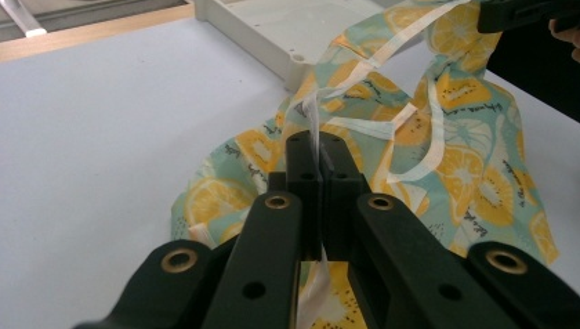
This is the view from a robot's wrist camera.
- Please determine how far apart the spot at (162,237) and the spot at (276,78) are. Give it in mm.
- ~213mm
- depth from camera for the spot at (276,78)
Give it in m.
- ~0.339m
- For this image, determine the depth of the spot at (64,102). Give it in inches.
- ~10.0in
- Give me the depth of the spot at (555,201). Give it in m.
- ~0.321m
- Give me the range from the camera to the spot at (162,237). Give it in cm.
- ~20.3cm
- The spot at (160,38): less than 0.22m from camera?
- no
